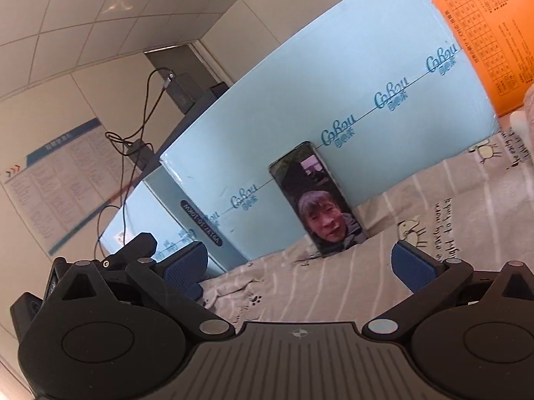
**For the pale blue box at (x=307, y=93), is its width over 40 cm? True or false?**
False.

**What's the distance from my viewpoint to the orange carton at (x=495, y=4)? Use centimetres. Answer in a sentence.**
The depth of the orange carton at (x=495, y=4) is 29.2 cm.

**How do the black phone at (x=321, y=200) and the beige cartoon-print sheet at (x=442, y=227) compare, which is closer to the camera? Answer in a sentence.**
Of the black phone at (x=321, y=200) and the beige cartoon-print sheet at (x=442, y=227), the camera is closer to the beige cartoon-print sheet.

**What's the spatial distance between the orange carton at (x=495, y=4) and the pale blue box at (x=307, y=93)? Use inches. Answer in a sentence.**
Going straight from the orange carton at (x=495, y=4) to the pale blue box at (x=307, y=93) covers 12.8 in.

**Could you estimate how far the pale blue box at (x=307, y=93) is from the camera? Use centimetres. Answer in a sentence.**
Along the camera's viewing axis, the pale blue box at (x=307, y=93) is 36.9 cm out.

